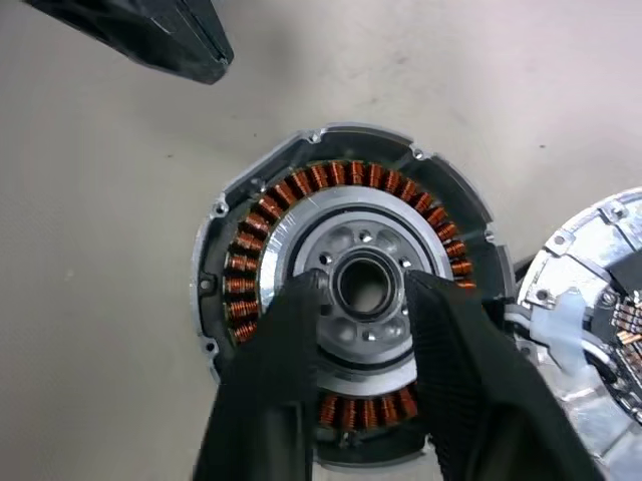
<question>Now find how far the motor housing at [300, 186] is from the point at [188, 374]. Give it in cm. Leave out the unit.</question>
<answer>6.4</answer>
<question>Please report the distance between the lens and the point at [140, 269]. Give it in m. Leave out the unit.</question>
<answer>0.117</answer>
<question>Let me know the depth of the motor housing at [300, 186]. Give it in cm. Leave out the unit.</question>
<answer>11.5</answer>
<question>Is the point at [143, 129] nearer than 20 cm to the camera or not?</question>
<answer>yes</answer>
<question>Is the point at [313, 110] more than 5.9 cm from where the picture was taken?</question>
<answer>yes</answer>
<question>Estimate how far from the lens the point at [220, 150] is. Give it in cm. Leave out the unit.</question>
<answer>13.2</answer>
